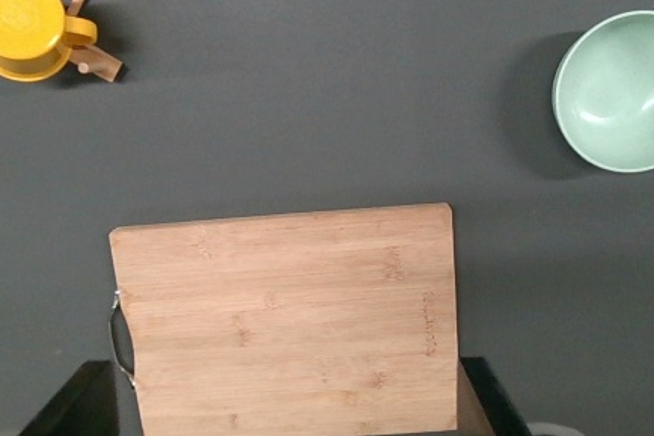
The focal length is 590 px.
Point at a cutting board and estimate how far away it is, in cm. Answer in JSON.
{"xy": [288, 326], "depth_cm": 57.9}
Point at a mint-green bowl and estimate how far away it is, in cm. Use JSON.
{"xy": [638, 82], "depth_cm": 52.2}
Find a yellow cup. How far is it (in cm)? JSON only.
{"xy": [24, 33], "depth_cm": 44.0}
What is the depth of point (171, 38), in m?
0.539
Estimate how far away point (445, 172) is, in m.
0.556
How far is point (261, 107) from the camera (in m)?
0.549
